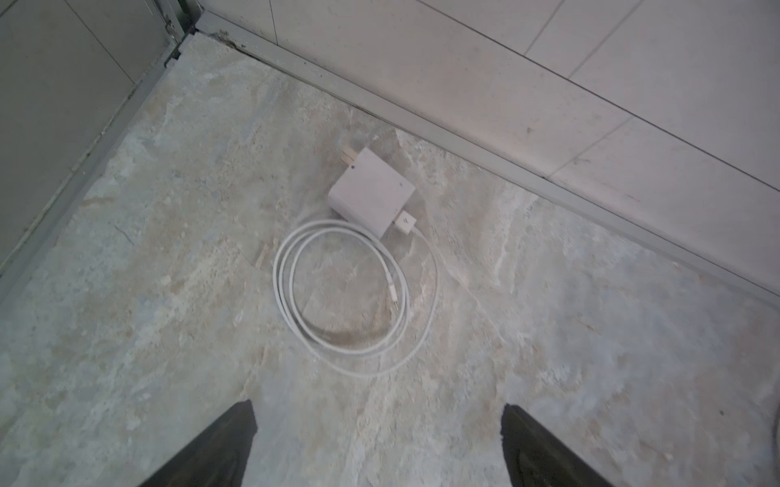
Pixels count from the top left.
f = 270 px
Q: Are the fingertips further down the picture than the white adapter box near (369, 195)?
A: Yes
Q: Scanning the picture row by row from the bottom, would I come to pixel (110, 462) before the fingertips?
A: Yes
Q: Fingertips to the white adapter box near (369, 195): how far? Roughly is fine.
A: Around 149 mm
